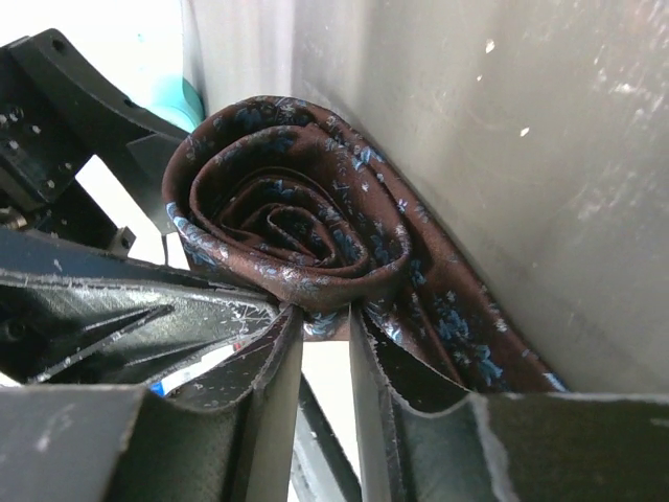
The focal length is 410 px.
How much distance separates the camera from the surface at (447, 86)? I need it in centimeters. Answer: 10.6 centimeters
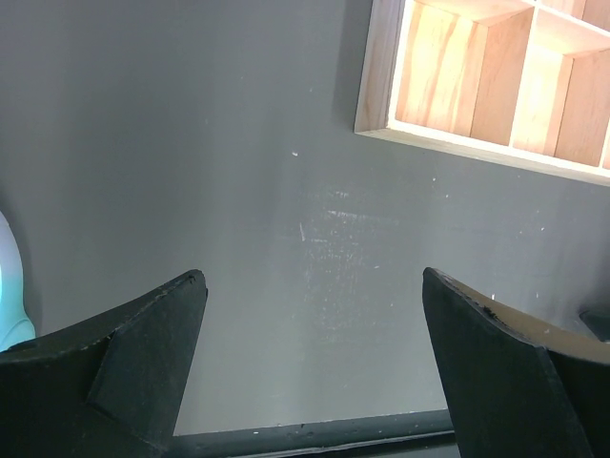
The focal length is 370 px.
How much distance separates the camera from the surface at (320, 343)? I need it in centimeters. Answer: 31.6 centimeters
